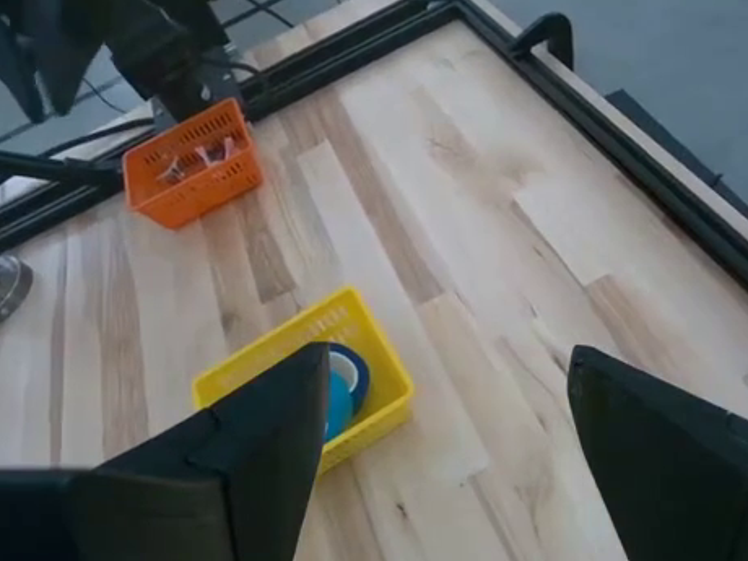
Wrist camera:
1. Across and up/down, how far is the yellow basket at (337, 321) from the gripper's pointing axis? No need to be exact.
In the gripper's own frame, pointing the fingers straight at the yellow basket at (337, 321) calls for a shift of 0.06 metres to the left and 0.13 metres down.
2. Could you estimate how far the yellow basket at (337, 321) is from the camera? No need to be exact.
From the look of it, the yellow basket at (337, 321) is 0.44 metres from the camera.
